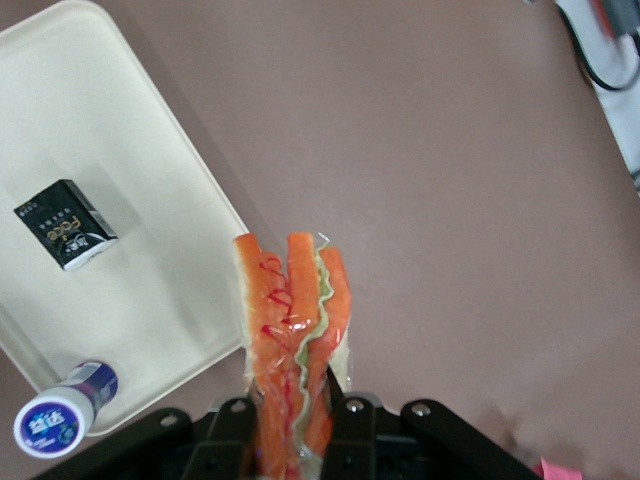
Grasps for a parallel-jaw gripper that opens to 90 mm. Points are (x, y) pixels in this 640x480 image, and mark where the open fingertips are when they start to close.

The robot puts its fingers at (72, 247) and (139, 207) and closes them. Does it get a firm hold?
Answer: No

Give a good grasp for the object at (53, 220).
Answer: [[39, 246], [104, 198]]

